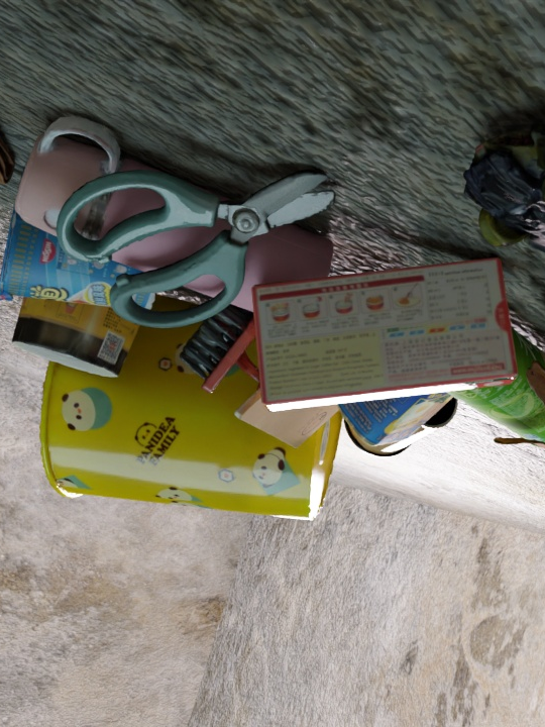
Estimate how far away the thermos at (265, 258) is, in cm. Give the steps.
Edge pixels: (29, 156), (324, 276)
Physical size across the line of sight: about 20.5 cm
Size in the image = sqrt((324 - 29)^2 + (276 - 156)^2) = 318 px
Focal length: about 930 px
Depth = focal length * physical size / size in the image = 930 * 20.5 / 318 = 60.0 cm
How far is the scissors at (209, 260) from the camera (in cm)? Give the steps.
Edge pixels: (63, 204), (327, 207)
Physical size across the line of sight: about 16.0 cm
Size in the image = sqrt((327 - 63)^2 + (207 - 204)^2) = 264 px
Depth = focal length * physical size / size in the image = 930 * 16.0 / 264 = 56.4 cm
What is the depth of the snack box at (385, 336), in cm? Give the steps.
Edge pixels: (257, 351), (509, 319)
Physical size across the line of sight: about 15.7 cm
Size in the image = sqrt((509 - 257)^2 + (351 - 319)^2) = 254 px
Depth = focal length * physical size / size in the image = 930 * 15.7 / 254 = 57.5 cm
